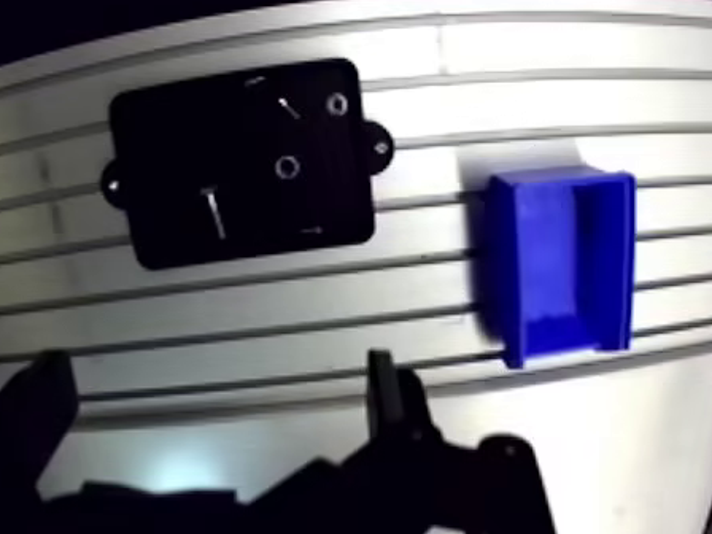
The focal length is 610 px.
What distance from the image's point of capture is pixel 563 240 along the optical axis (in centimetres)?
51.8

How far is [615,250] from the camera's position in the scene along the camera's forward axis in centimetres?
46.9

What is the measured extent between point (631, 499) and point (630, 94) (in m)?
0.441

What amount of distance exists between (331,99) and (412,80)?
0.068 metres

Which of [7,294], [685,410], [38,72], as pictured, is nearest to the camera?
[38,72]

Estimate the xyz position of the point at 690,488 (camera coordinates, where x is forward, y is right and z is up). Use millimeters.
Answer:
(614, 404, -259)

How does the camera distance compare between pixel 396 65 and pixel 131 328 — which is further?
pixel 131 328

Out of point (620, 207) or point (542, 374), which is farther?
point (542, 374)

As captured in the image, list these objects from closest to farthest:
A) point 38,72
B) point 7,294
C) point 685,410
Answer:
1. point 38,72
2. point 7,294
3. point 685,410

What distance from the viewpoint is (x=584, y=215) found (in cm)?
51.0

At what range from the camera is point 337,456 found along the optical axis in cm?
56.2

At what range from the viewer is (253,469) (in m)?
0.563

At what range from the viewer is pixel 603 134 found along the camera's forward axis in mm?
495

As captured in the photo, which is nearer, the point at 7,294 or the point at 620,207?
the point at 620,207

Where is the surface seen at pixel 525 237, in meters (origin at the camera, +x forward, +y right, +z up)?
(0.516, 0.147, 0.026)

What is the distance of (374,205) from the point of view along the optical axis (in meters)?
0.487

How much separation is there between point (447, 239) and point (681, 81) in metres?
0.265

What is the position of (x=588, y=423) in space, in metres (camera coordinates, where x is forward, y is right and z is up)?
(0.570, 0.237, -0.156)

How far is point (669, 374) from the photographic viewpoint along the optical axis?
55.9cm

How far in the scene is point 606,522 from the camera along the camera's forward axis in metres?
0.617

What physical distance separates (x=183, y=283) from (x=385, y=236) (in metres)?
0.179

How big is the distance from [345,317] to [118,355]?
21.4 centimetres
